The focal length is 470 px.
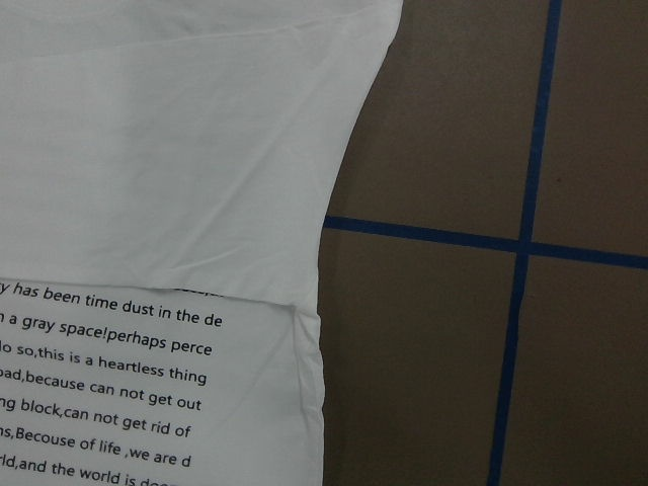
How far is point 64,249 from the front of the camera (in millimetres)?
364

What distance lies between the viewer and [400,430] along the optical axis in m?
0.369

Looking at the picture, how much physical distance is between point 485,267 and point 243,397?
21.5cm

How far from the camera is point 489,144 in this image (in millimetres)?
374

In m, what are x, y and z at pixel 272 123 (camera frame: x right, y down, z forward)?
(-0.041, -0.093, 0.368)

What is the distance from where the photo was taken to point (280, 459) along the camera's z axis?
0.363 metres

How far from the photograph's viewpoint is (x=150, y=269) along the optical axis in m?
0.364

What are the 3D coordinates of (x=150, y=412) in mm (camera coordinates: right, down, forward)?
(-136, 133, 363)

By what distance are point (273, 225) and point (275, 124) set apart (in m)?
0.080

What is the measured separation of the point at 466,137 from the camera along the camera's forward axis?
14.72 inches

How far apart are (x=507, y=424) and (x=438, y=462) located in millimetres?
62

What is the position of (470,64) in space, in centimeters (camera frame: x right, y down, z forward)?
(11.6, -14.2, 37.5)

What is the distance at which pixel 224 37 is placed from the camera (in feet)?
1.220

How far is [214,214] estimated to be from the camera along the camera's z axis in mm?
365

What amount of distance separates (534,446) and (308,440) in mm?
179

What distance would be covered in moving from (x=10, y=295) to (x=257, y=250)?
0.194 metres

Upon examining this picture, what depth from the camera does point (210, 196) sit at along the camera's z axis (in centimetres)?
36.6

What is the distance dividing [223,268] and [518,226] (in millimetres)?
236
